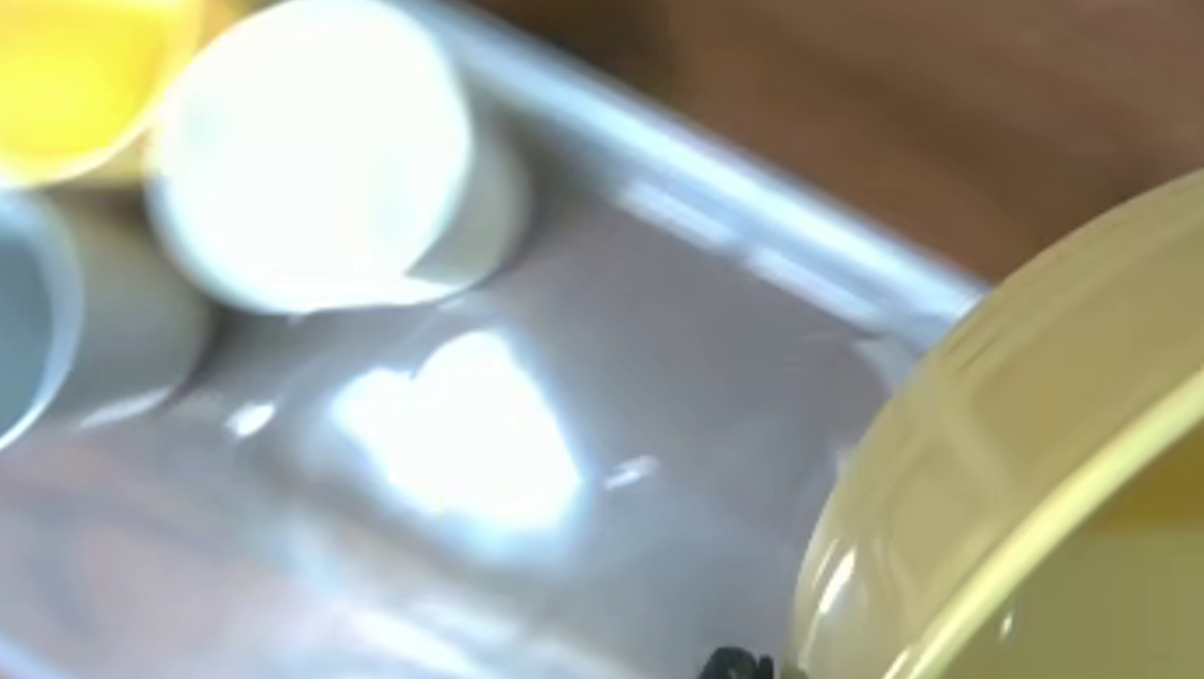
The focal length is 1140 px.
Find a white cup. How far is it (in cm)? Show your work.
Pixel: (341, 194)
Opposite edges: (152, 167), (501, 137)
Span in the image = sqrt((501 - 152)**2 + (167 - 137)**2) = 350 px
Physical span ~ 8.5 cm
Depth = focal length * physical span / span in the image = 1140 * 8.5 / 350 = 27.7 cm
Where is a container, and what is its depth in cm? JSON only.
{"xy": [379, 575], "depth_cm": 36.4}
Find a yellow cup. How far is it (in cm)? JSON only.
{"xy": [61, 12], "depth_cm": 29.3}
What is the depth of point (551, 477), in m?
0.360
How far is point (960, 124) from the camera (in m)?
0.352
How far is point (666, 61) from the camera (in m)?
0.359
